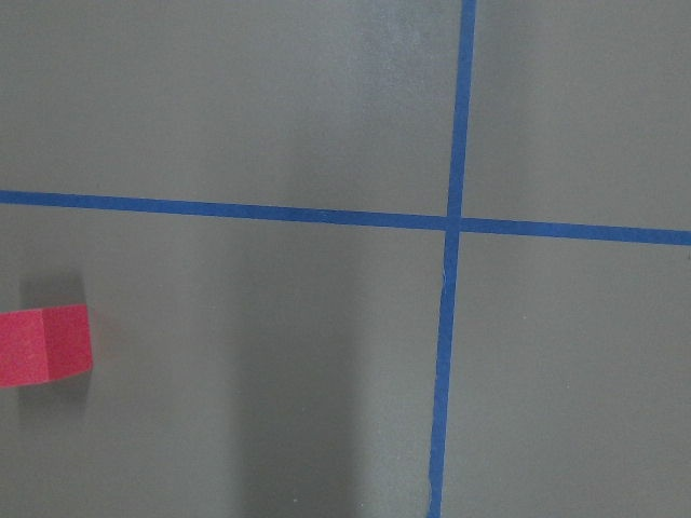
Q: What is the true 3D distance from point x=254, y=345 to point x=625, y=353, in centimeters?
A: Around 27 cm.
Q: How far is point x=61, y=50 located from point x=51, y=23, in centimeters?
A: Around 2 cm.
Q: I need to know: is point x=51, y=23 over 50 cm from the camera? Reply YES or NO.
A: NO.
